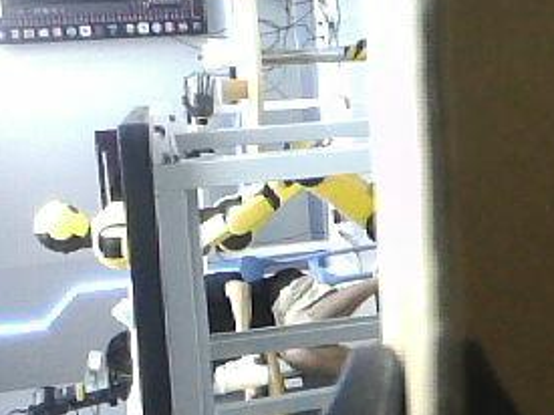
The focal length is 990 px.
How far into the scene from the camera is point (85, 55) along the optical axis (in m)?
5.863

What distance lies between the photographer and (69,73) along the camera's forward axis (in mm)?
5866

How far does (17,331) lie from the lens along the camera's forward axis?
19.668ft

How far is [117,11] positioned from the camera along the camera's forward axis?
5891 mm

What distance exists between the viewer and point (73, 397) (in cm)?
244.4

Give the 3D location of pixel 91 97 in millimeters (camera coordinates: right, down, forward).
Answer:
(-1049, -635, 5890)

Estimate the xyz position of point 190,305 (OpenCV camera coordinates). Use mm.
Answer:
(-146, 168, 1769)

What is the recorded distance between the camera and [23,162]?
589.7cm

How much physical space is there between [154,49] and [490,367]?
592.1 cm

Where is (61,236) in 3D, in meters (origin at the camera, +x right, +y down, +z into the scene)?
(-0.771, 0.102, 3.777)

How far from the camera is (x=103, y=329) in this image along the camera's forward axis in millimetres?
6033

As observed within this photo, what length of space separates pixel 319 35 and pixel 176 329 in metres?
3.965

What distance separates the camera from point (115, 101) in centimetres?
590.6

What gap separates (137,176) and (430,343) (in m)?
1.622

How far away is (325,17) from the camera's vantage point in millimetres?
5515
